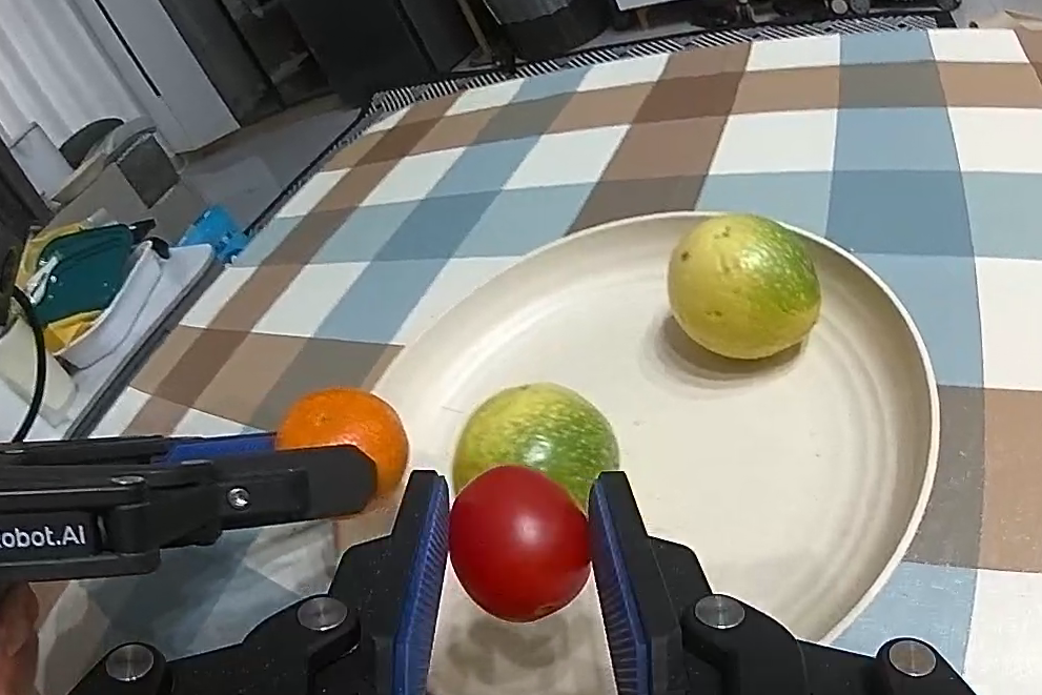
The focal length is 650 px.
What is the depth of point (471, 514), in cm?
12.0
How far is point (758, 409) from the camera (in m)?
0.20
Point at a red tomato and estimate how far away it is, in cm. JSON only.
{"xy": [517, 529], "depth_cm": 11.6}
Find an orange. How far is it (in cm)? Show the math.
Pixel: (360, 421)
Edges: (292, 405), (407, 459)
Apparent size = sqrt((407 - 292)^2 + (459 - 405)^2) = 127 px
True size: about 3.9 cm
Distance = focal length * true size / apparent size = 650 * 3.9 / 127 = 20.0 cm
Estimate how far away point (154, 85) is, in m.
2.94
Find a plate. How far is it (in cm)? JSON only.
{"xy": [792, 468], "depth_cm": 18.1}
